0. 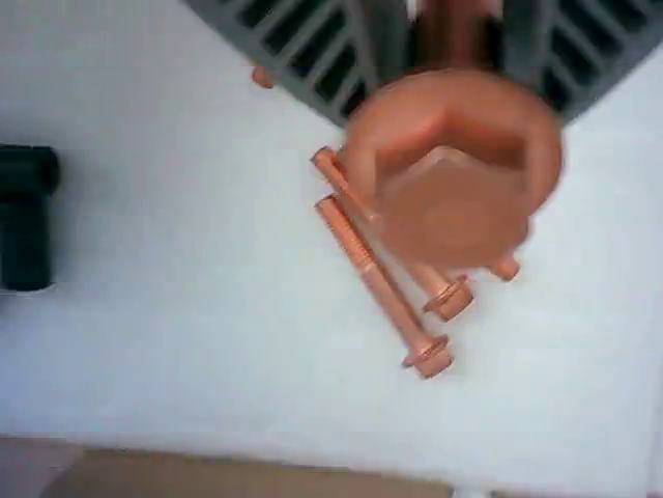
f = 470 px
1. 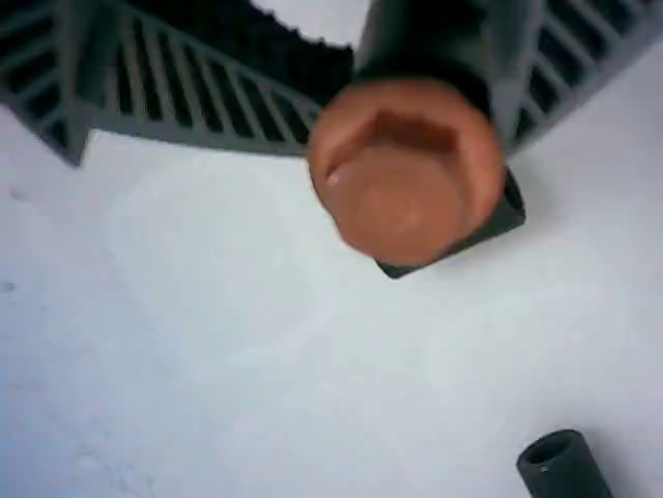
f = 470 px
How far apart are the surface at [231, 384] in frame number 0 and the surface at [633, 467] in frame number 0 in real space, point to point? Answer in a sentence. They're about 276mm apart.
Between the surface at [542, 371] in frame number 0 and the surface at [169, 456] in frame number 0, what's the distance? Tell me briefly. Somewhere around 253mm.
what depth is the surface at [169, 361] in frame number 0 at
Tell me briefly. Around 309mm.
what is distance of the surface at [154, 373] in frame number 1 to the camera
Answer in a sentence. Its depth is about 198mm.
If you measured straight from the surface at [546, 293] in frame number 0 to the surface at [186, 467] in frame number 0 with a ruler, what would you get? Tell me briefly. 270mm
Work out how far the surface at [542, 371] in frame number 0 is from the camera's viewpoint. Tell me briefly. Maybe 327mm.
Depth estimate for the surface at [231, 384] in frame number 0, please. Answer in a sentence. It's roughly 309mm from the lens.
